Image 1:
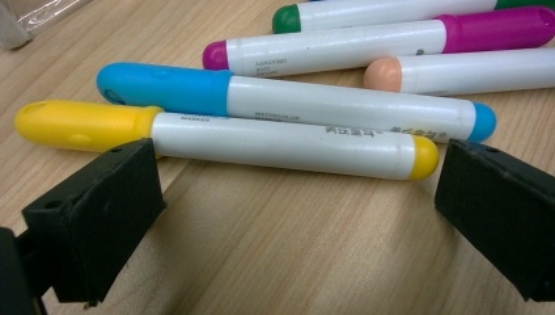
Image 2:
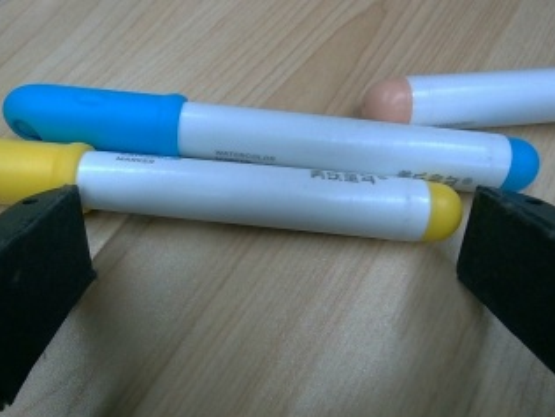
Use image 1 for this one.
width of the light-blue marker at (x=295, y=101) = 1.3 cm
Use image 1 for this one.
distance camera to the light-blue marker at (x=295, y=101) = 9.3 cm
